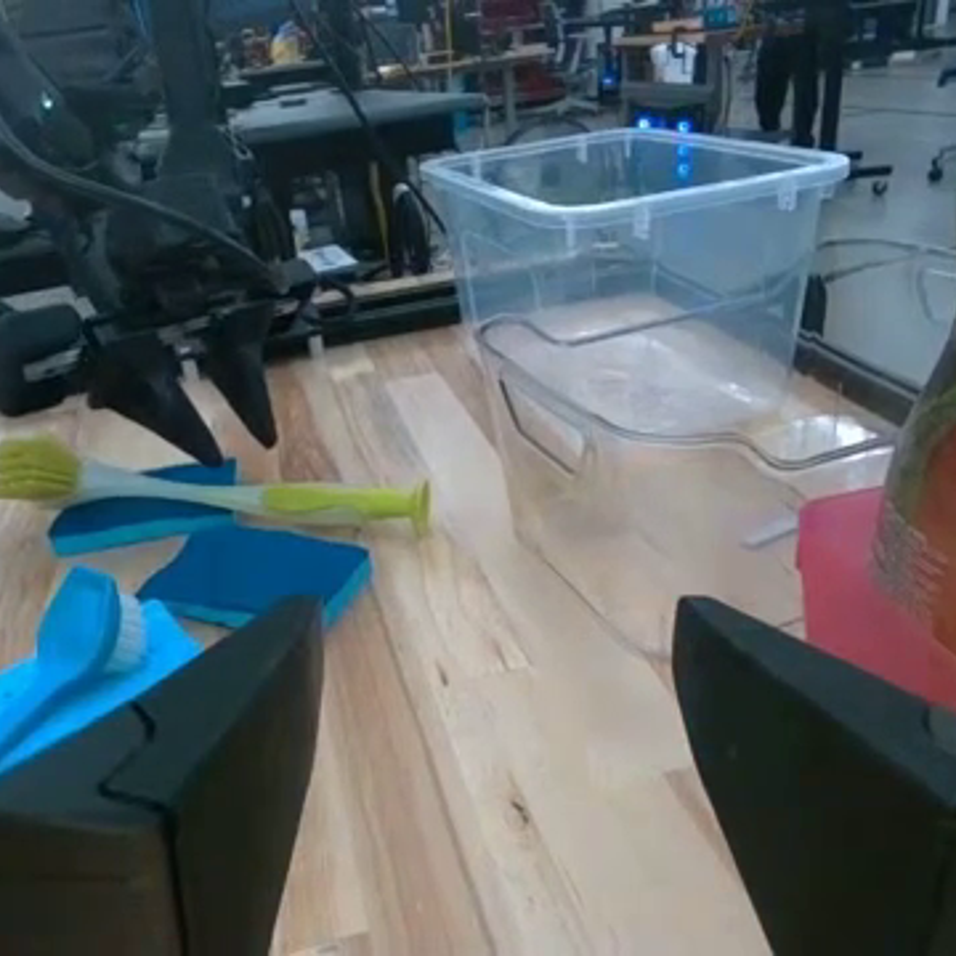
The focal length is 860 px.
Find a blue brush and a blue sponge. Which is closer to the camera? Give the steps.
Blue brush: at (88, 625), depth ≈ 36.0 cm
Blue sponge: at (242, 566), depth ≈ 43.3 cm
Comparison: 36.0 < 43.3
Closer to the camera: blue brush
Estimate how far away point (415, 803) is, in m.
0.294
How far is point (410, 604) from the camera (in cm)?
40.2
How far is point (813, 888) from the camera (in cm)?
7.5
